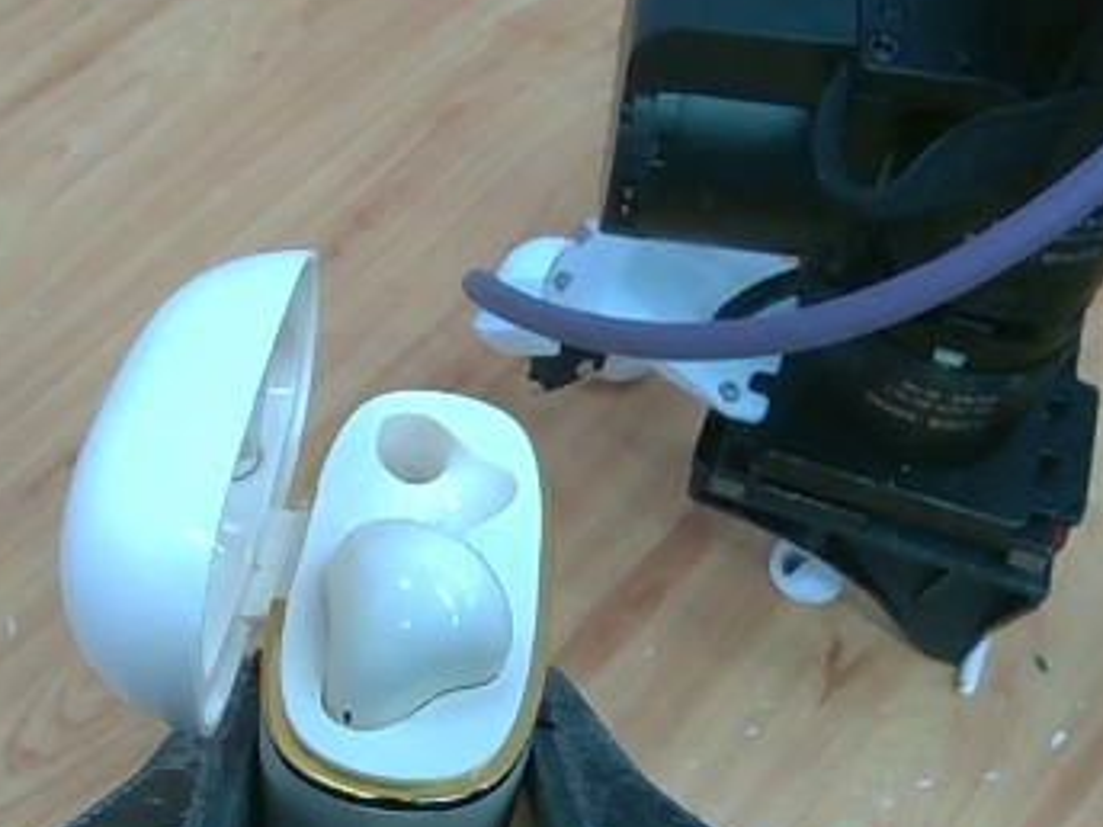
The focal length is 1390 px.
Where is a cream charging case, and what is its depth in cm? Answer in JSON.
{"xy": [370, 584], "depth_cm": 10.6}
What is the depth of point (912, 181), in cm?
28.6
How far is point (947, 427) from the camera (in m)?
0.35
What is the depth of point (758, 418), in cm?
37.4
